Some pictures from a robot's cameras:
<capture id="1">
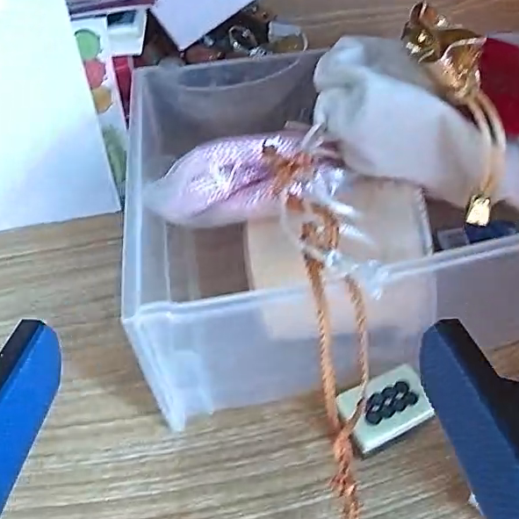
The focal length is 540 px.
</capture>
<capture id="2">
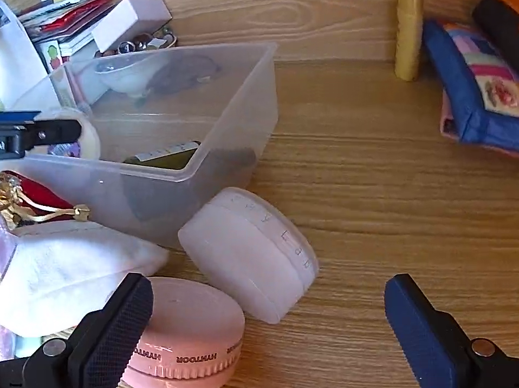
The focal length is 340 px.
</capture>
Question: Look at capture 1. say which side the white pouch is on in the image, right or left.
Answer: right

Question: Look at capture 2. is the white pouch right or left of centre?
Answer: left

